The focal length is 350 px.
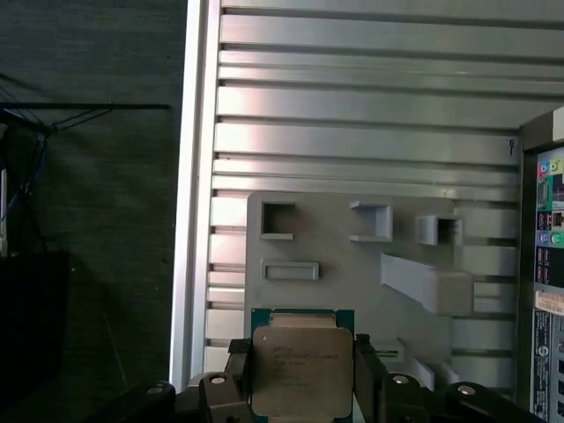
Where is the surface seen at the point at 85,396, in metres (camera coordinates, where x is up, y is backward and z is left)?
(-0.627, -1.196, 0.676)

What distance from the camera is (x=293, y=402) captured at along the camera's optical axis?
0.481 feet

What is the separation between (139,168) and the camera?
4.031 feet

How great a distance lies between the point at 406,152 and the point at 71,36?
1.36 meters

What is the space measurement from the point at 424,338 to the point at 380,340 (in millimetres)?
48

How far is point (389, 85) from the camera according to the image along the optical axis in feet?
1.24

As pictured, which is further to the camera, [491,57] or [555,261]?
[491,57]

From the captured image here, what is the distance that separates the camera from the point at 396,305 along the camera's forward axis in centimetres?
36.4

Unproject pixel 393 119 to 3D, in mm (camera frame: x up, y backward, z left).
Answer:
(103, -376, -122)

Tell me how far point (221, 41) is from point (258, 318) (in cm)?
32.4

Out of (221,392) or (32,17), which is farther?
(32,17)

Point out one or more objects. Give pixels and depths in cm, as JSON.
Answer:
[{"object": "cpu", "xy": [301, 358], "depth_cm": 14.8}]

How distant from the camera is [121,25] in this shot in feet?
4.07

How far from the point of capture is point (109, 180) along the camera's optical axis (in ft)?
4.03

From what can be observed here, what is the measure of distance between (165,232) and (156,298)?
0.758ft

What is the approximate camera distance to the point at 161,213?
122.3 centimetres

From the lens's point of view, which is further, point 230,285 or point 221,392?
point 230,285

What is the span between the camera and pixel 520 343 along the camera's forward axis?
13.89 inches
